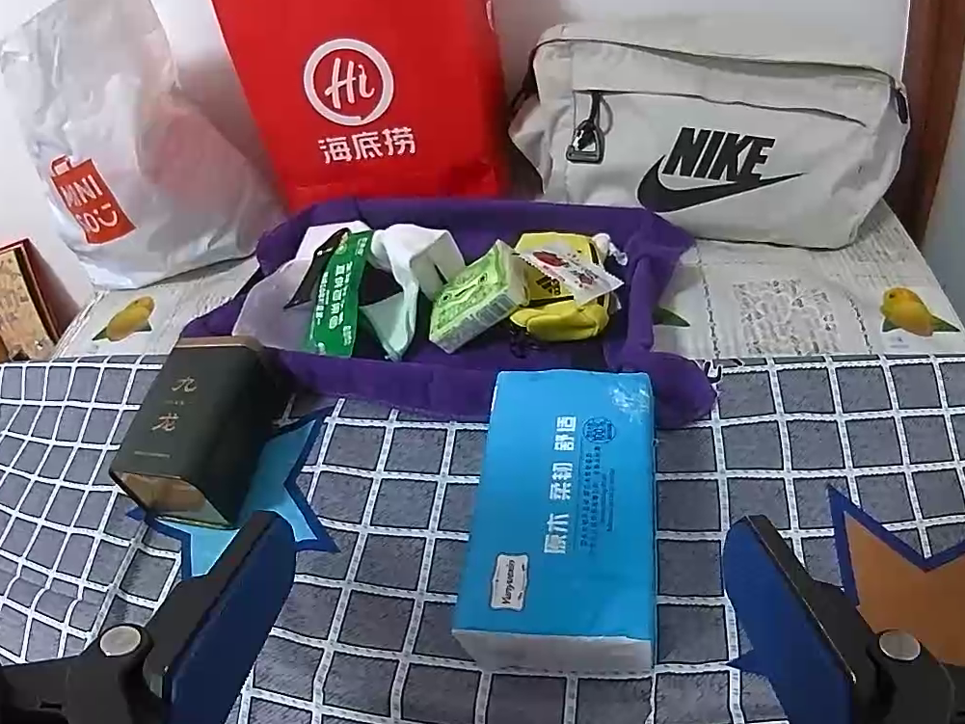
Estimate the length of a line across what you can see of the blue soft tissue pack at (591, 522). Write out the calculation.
Physical size ≈ 8.7 cm
Endpoints: (471, 520), (656, 524)
Size in pixels = sqrt((656 - 471)^2 + (524 - 520)^2) = 185 px
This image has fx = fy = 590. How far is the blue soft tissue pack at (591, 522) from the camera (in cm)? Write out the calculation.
Distance = focal length * physical size / size in pixels = 590 * 8.7 / 185 = 27.7 cm
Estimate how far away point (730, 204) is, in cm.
46.6
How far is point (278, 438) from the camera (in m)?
0.399
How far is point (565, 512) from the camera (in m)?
0.269
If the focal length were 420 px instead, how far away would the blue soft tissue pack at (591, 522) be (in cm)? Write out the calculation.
Distance = focal length * physical size / size in pixels = 420 * 8.7 / 185 = 19.8 cm
